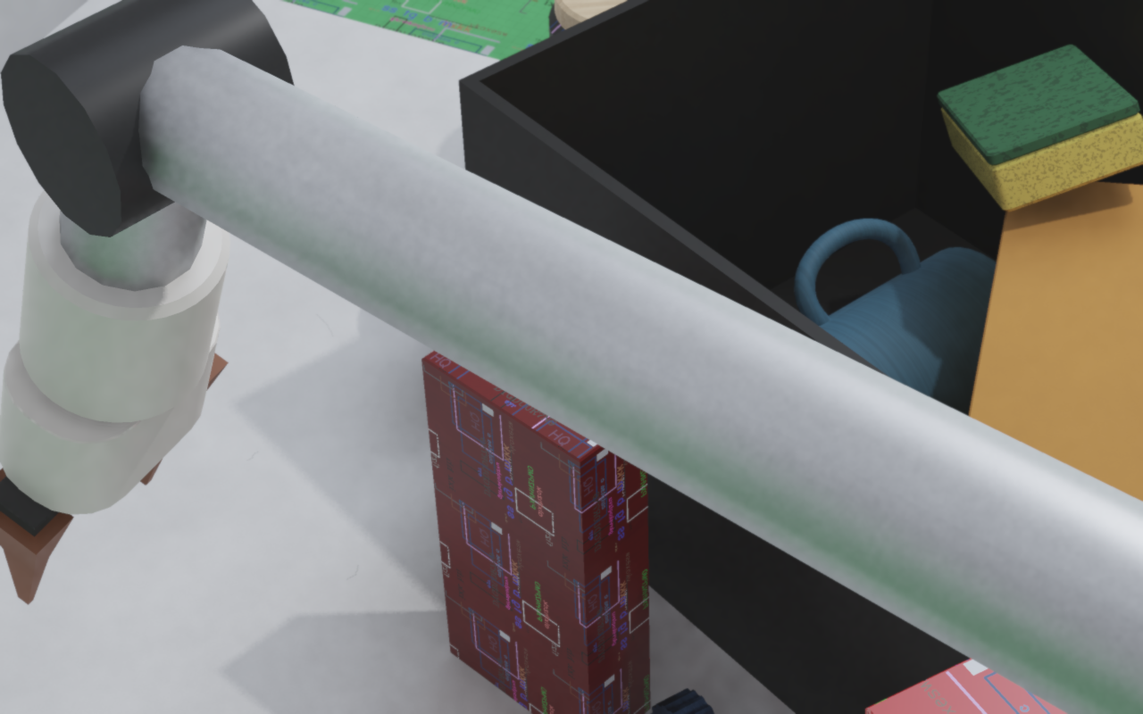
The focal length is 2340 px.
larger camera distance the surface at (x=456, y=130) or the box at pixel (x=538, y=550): the surface at (x=456, y=130)
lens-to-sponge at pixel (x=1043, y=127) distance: 101.5 centimeters
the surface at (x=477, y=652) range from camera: 104.5 centimeters
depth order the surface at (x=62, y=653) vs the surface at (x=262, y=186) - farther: the surface at (x=62, y=653)
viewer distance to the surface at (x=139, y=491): 115.1 centimeters
